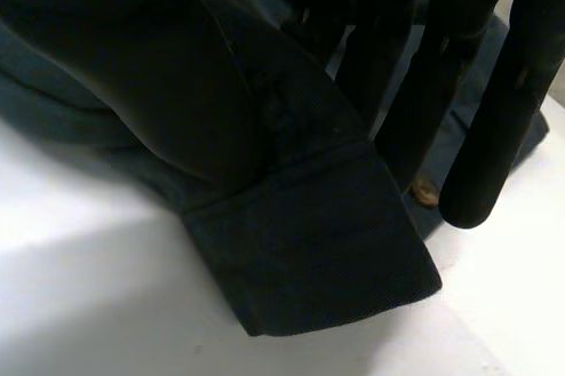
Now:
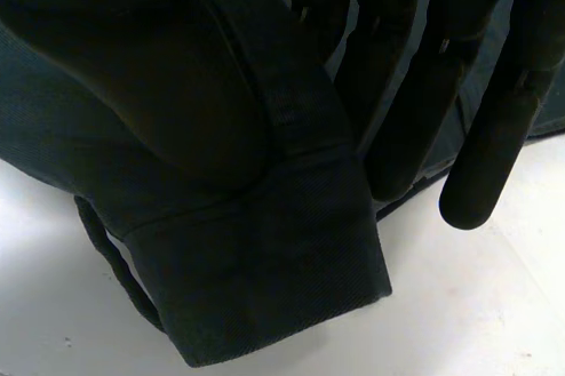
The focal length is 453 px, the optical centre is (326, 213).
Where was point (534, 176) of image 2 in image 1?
[522, 296]
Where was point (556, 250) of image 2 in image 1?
out of view
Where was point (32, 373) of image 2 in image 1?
out of view
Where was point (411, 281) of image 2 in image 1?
out of view
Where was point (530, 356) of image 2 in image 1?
out of view
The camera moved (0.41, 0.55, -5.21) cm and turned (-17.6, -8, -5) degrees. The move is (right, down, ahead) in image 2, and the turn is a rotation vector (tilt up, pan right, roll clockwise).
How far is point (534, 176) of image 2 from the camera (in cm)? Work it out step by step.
In image 1: (522, 296)
Lens distortion: small
Corrected for the turn = (522, 296) rotated by (17.6, 8, 5) degrees = (597, 177)
Parallax in x = 597 − 534 = 63 px
Pixels from centre = 597 − 326 = 271 px
Depth = (focal length × move right − pixels from centre × move ahead) ÷ parallax = (453 × 0.41 − 271 × (-5.21)) ÷ 63 = (185.73 − (-1411.91)) ÷ 63 = 1597.64 ÷ 63 = 25.4 cm
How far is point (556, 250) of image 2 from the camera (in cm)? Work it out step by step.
In image 1: out of view, so can't triangulate
Depth by eye ≈ 24.1 cm
